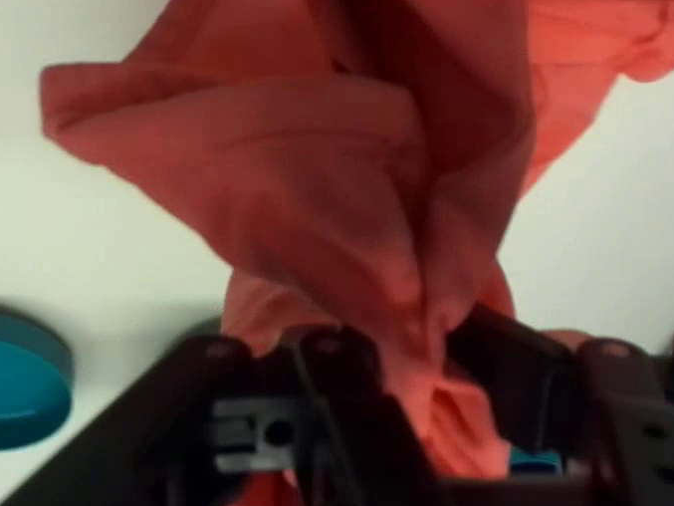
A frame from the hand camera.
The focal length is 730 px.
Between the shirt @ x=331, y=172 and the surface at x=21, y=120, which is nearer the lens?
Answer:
the shirt @ x=331, y=172
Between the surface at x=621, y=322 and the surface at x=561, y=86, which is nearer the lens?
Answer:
the surface at x=561, y=86
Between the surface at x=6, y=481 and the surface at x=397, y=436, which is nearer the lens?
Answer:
the surface at x=397, y=436
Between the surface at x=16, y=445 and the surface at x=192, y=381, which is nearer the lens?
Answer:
the surface at x=192, y=381
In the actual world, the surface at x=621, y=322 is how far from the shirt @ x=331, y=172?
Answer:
44.1 centimetres
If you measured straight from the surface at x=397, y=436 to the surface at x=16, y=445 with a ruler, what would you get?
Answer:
44.7 centimetres
